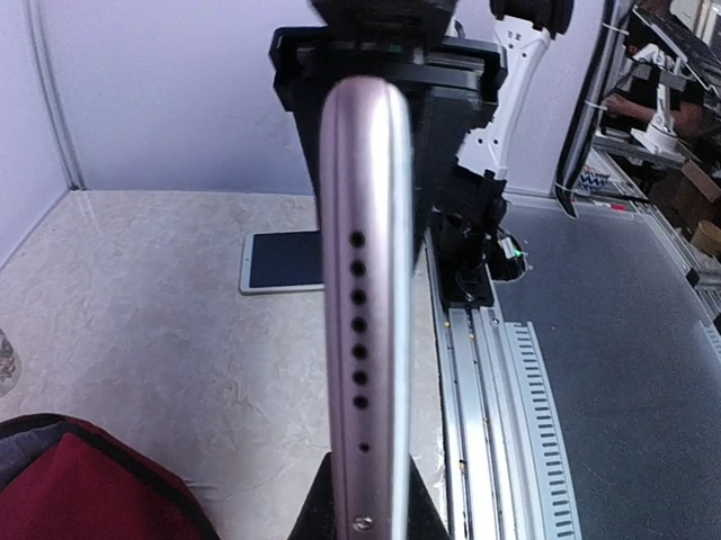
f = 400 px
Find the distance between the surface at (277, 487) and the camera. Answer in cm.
~31.9 centimetres
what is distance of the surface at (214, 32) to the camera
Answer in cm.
~53.9 centimetres
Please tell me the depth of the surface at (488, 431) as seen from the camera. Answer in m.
~0.371 metres
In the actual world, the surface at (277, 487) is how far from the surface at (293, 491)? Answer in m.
~0.015 metres
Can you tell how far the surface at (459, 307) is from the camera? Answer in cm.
~49.1 centimetres
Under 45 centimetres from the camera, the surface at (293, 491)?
yes
